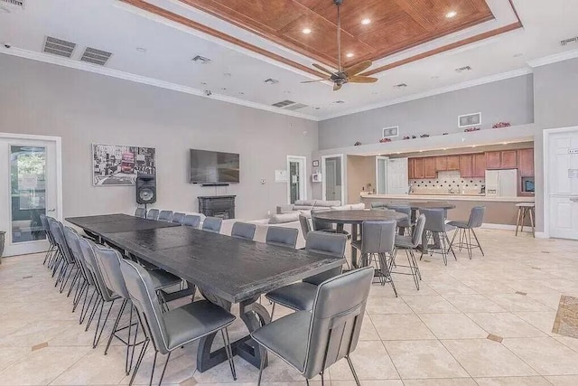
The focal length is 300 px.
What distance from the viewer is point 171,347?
1.63 m

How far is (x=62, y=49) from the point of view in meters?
5.28

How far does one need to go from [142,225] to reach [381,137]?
23.9ft

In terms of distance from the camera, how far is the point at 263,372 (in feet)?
6.66

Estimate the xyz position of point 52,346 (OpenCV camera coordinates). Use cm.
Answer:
(-188, 122, 240)

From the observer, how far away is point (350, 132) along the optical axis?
9883mm

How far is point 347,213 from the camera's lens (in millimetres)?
4387

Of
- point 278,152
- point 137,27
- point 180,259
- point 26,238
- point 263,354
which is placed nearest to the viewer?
point 263,354

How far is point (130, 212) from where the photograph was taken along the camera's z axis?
6.67 meters

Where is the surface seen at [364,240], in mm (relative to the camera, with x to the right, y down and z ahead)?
(860, 536, 3438)

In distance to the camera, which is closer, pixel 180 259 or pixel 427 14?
pixel 180 259

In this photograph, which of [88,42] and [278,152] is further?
[278,152]

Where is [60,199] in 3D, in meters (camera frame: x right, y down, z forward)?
(-4.39, 0.12, 5.77)

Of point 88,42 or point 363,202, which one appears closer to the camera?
point 88,42

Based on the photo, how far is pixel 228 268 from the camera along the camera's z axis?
1.94 meters

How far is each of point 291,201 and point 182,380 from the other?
26.8 feet

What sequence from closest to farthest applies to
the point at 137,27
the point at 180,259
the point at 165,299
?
the point at 180,259
the point at 165,299
the point at 137,27

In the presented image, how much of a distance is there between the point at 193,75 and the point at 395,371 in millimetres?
6541

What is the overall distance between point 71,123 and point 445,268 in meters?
7.19

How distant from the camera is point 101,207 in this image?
6258 mm

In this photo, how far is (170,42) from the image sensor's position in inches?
197

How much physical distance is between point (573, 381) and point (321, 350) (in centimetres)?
178

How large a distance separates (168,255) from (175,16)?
3.78 meters
